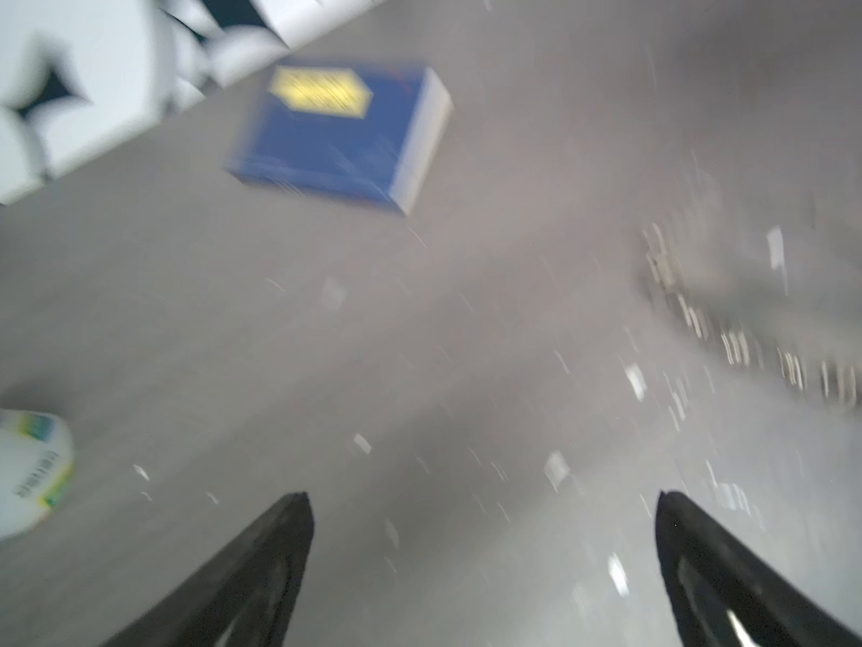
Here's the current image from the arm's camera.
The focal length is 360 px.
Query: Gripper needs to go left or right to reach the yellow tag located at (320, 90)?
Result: left
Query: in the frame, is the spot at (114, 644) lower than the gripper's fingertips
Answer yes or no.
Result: yes
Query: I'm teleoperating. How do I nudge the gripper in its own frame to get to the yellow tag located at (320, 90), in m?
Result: left: 0.157, up: 0.109 and forward: 0.364
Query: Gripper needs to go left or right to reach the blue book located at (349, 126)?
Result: left
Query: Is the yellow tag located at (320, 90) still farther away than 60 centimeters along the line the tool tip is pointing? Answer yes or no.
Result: no
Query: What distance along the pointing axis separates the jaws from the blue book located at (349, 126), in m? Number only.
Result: 0.324
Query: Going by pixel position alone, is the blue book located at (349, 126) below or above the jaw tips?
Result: above
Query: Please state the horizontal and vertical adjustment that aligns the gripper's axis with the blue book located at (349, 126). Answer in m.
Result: left: 0.120 and up: 0.079
